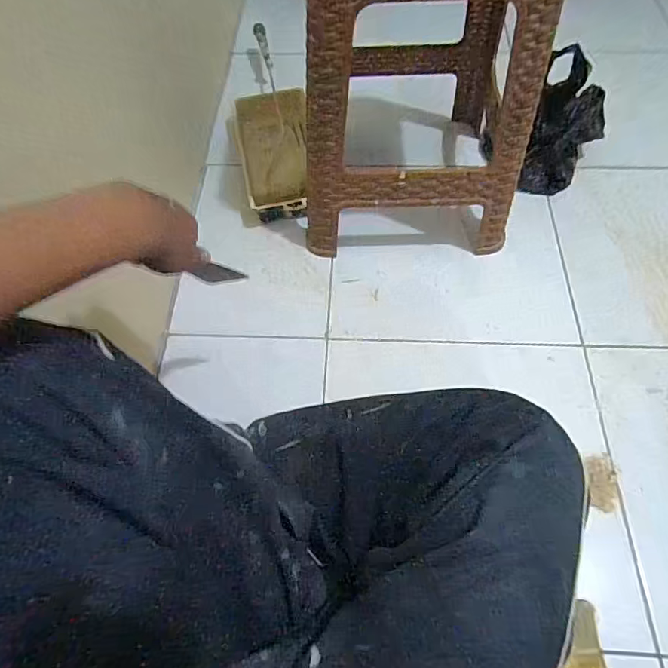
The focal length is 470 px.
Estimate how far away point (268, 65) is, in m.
0.994
